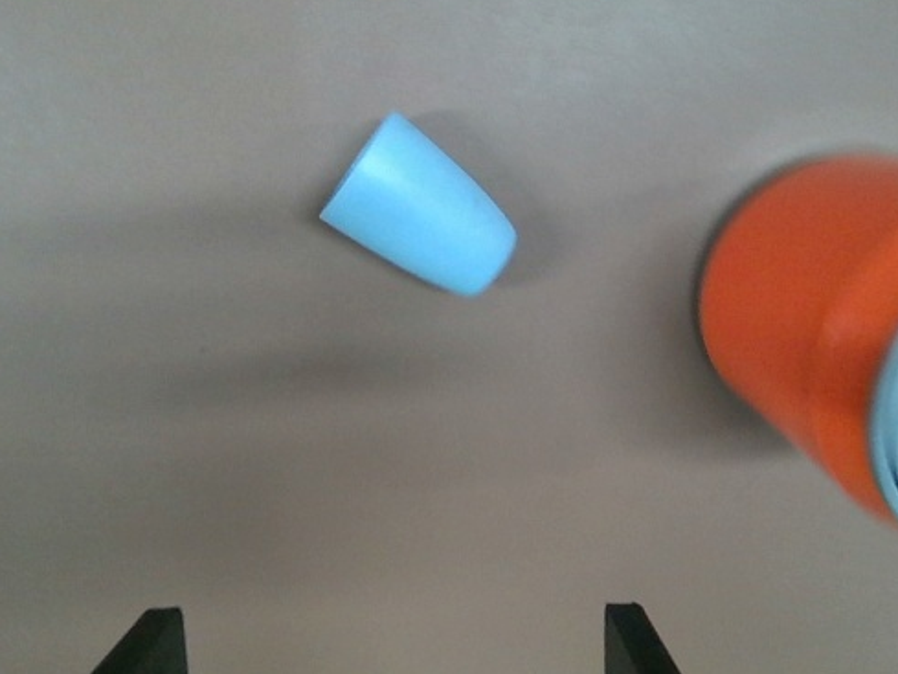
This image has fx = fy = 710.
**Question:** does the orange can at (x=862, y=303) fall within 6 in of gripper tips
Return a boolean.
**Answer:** false

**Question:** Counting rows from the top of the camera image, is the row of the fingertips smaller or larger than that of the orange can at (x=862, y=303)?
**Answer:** larger

